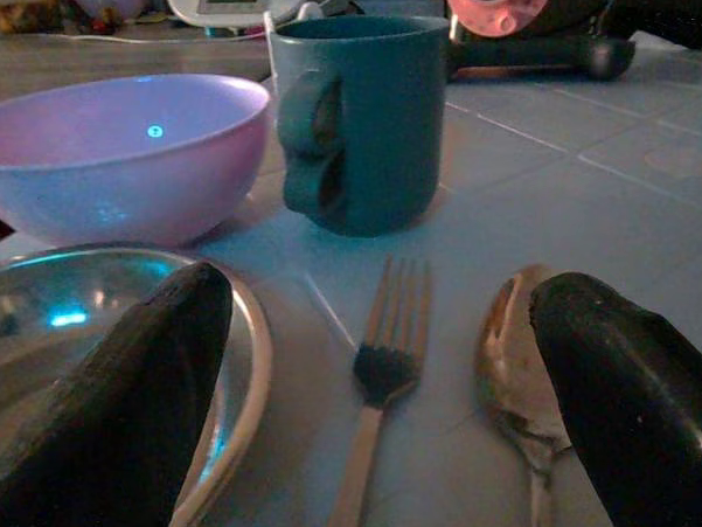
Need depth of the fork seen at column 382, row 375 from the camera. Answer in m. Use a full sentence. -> The estimated depth of the fork seen at column 382, row 375 from the camera is 0.150m.
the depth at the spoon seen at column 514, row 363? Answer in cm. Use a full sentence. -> The z-distance from the camera to the spoon seen at column 514, row 363 is 14.3cm.
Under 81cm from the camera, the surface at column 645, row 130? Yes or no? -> yes
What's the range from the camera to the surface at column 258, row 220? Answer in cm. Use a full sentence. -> The camera sees the surface at column 258, row 220 at a depth of 24.4cm.
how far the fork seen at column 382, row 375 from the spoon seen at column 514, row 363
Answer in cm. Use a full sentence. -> The Euclidean distance from the fork seen at column 382, row 375 to the spoon seen at column 514, row 363 measures 4.0cm.
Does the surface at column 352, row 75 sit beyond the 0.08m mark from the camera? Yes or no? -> yes
